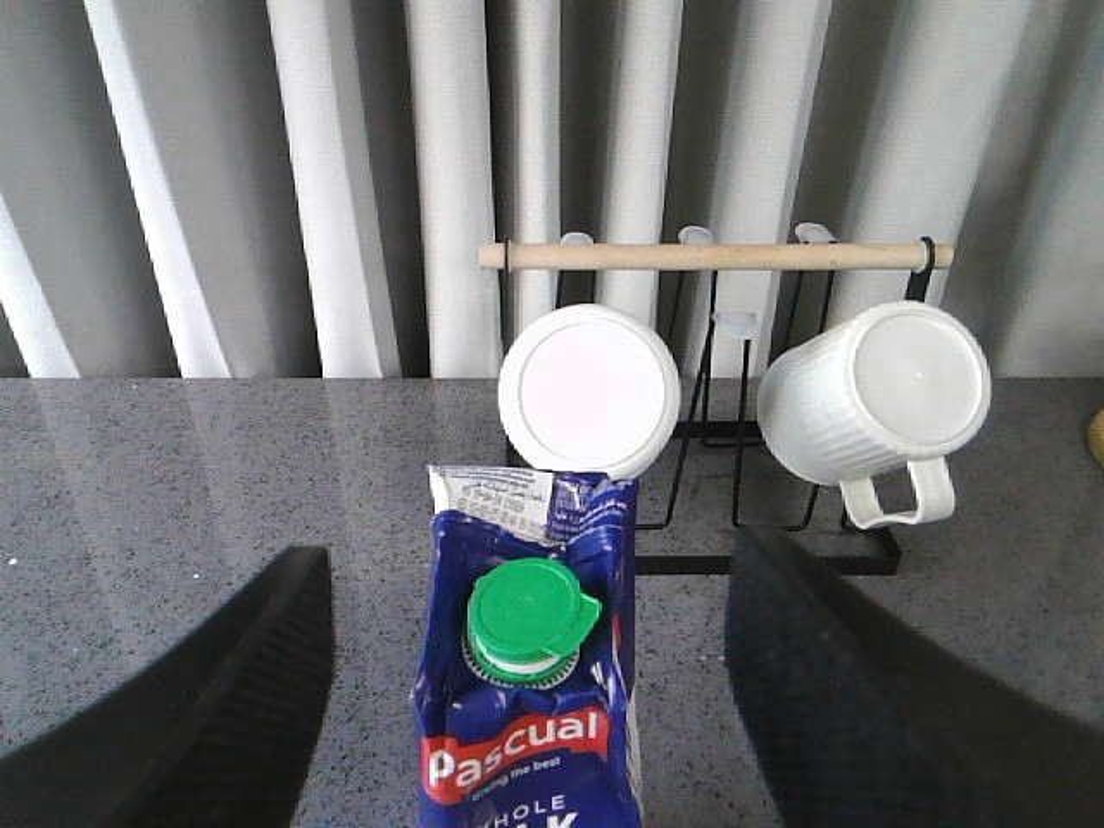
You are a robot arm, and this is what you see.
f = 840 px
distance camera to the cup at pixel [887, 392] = 39.2 cm.
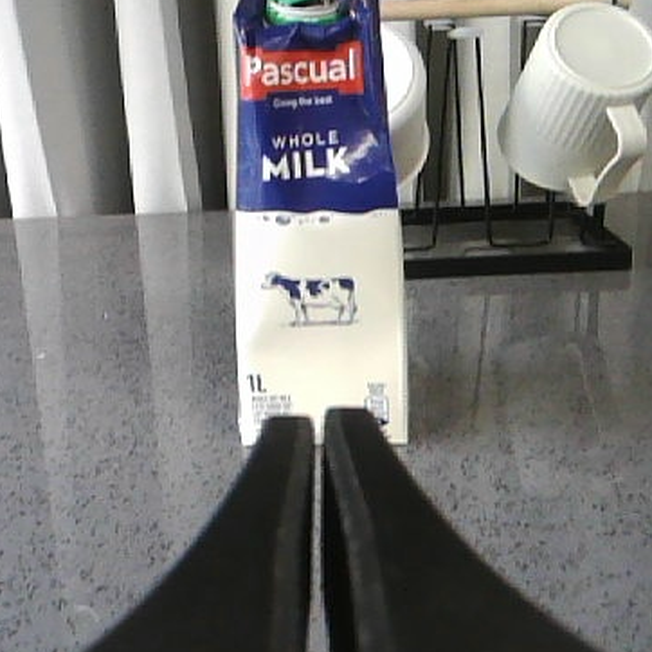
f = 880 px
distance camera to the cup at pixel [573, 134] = 55.0 cm.
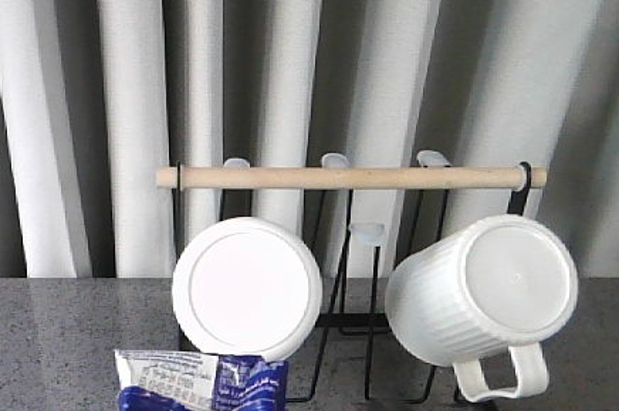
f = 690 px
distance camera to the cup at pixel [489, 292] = 39.0 cm.
